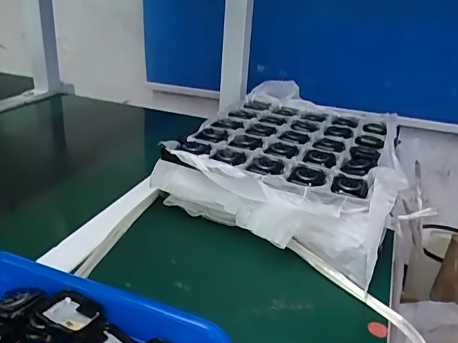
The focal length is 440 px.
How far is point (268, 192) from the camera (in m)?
0.542
